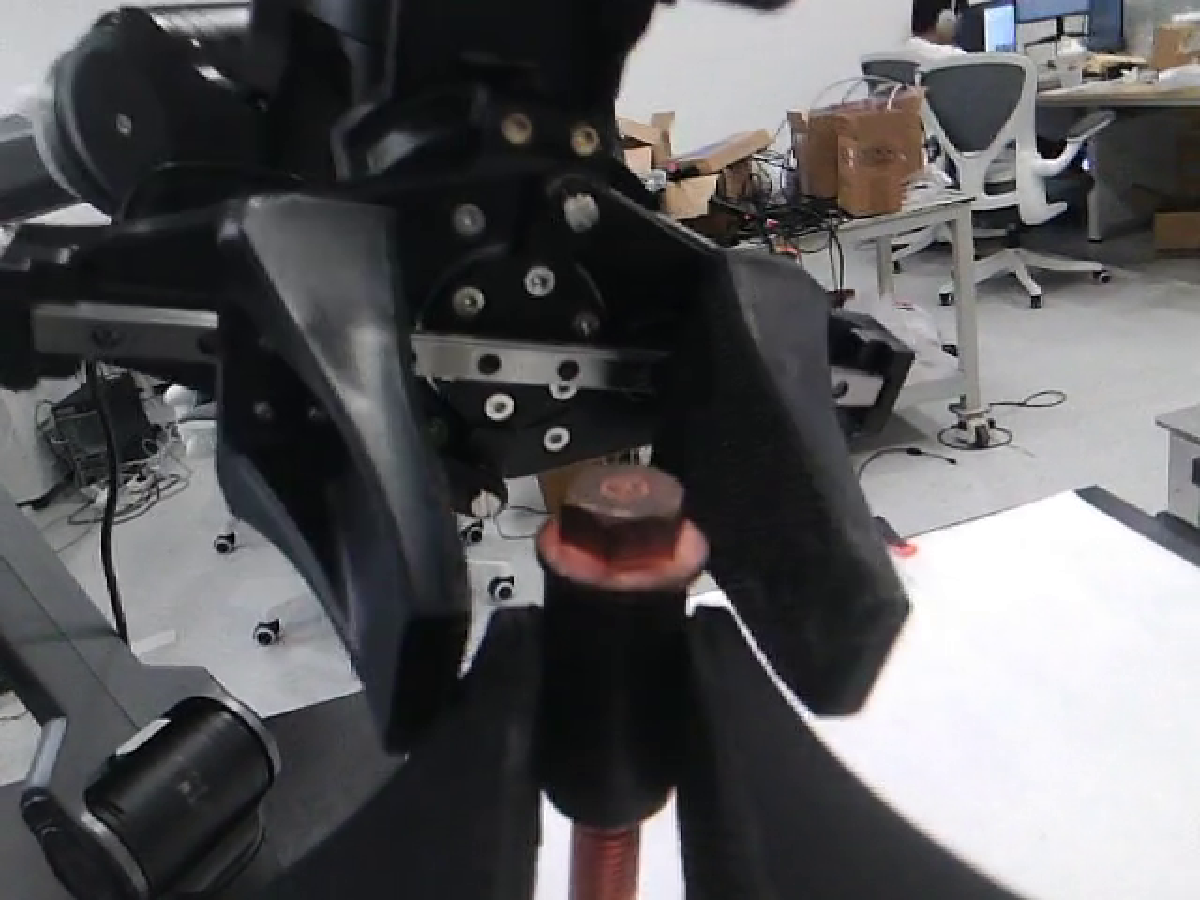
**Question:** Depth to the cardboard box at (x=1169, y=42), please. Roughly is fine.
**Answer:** 3.41 metres.

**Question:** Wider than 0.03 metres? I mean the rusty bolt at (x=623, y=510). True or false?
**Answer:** False.

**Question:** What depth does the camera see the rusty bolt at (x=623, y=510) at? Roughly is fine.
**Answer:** 0.10 metres.

